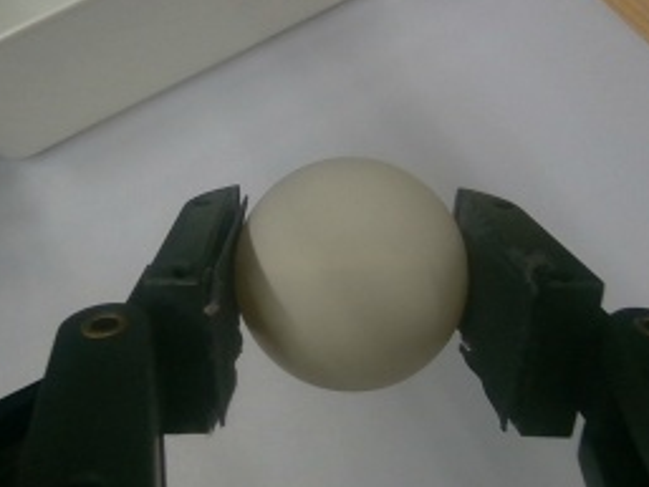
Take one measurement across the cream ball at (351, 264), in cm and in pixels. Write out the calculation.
Real span ≈ 4.0 cm
Endpoints: (351, 157), (351, 389)
Span in the image = 389 − 157 = 232 px
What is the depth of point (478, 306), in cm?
8.7
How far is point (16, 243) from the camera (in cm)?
29.4
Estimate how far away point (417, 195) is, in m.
0.094
